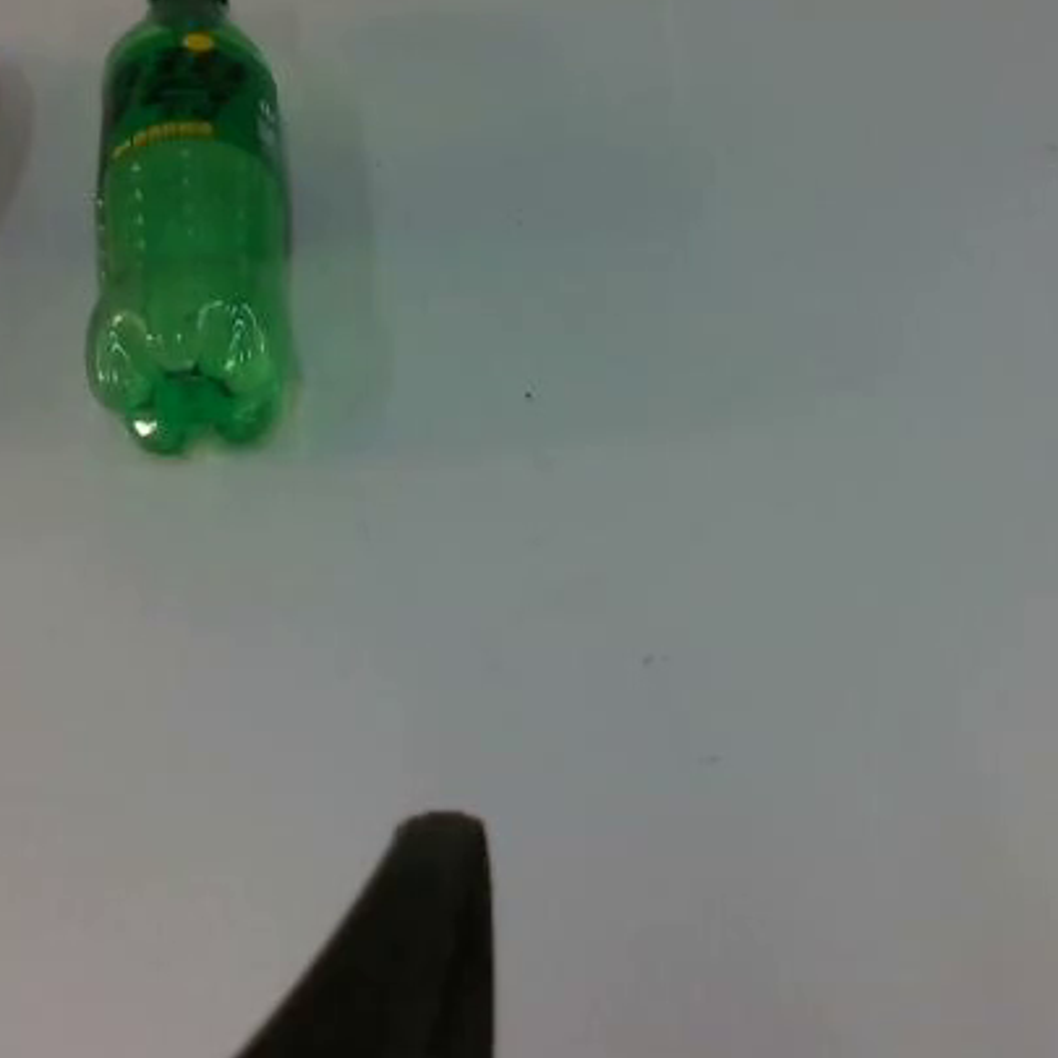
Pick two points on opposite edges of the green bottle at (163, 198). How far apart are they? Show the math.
Physical size ≈ 6.1 cm
Edge pixels: (97, 194), (285, 206)
Size in the image = √((285 − 97)² + (206 − 194)²) = 188 px
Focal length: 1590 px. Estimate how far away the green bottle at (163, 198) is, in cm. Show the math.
Depth = focal length × physical size ÷ size in the image = 1590 × 6.1 ÷ 188 = 51.6 cm
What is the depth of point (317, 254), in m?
0.58
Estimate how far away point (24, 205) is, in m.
0.60
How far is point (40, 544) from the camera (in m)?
0.50
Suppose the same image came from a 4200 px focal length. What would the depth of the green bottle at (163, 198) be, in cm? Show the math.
Depth = focal length × physical size ÷ size in the image = 4200 × 6.1 ÷ 188 = 136.3 cm
